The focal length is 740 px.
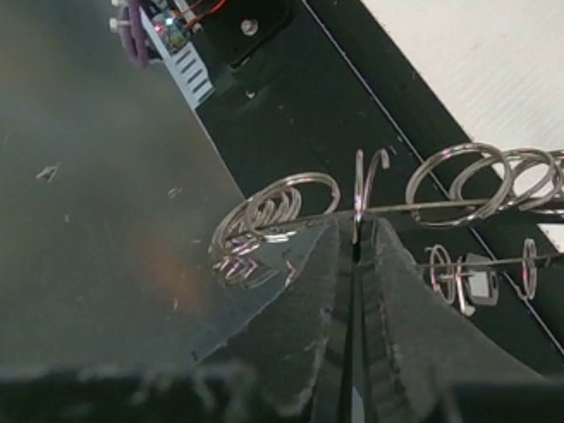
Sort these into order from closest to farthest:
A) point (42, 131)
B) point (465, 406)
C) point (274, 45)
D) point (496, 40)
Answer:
point (465, 406) < point (496, 40) < point (274, 45) < point (42, 131)

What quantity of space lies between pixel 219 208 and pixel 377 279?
49.4cm

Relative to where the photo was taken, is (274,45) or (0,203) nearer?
(274,45)

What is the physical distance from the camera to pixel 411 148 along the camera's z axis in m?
0.53

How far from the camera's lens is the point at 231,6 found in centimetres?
61.8

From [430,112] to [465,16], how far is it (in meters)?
0.07

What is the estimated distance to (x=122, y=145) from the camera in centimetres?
65.9

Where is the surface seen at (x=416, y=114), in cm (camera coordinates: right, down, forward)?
(9.8, -7.1, 52.6)

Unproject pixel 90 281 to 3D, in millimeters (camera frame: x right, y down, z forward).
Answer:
(-158, 56, 652)

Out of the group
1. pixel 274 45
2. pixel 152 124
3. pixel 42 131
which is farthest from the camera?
pixel 42 131

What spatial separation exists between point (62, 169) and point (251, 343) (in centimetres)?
63.5

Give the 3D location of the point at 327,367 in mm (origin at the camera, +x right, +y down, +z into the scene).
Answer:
(5, 16, 78)

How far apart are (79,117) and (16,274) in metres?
0.15

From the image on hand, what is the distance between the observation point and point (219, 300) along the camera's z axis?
0.58m

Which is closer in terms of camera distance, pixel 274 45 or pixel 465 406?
pixel 465 406

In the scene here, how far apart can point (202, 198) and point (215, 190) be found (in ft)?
0.05

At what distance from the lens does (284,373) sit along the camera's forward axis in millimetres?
76

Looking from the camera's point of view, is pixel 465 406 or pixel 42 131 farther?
pixel 42 131

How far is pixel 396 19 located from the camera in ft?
1.79

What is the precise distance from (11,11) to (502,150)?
1.727 ft

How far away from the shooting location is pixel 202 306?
0.59 m

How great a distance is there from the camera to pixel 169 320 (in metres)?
0.60

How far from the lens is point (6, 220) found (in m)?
0.71
